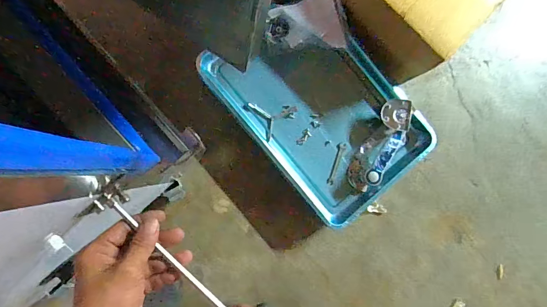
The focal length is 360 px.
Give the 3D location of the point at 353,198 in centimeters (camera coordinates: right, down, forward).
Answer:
(21.3, 11.9, 96.7)

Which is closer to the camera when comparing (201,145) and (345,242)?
(201,145)

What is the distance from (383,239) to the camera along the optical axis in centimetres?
107.2

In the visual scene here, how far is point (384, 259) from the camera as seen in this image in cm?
107.2

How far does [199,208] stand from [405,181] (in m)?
0.603

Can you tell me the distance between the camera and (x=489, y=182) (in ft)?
3.628

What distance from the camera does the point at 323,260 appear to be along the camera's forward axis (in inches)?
40.88

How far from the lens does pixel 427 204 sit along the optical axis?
3.526ft

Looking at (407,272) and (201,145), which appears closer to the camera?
(201,145)

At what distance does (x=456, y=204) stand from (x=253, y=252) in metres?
0.615

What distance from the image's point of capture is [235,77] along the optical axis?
951mm

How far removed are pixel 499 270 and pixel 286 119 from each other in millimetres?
763

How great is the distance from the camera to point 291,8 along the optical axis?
0.944 meters

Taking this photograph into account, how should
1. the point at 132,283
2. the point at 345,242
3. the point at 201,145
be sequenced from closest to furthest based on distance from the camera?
1. the point at 132,283
2. the point at 201,145
3. the point at 345,242

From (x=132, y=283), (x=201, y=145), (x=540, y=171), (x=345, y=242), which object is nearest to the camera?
(x=132, y=283)

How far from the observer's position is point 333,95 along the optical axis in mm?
994

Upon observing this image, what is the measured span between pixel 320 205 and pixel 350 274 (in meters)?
0.263

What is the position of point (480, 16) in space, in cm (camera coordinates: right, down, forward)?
(47.0, -31.1, 83.5)

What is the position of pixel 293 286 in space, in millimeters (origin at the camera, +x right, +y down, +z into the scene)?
(55, 377, 1021)

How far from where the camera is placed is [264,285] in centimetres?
100.3

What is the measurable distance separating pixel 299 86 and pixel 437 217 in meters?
0.566

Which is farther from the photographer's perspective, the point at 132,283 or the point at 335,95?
the point at 335,95

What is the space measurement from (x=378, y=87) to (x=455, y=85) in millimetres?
268
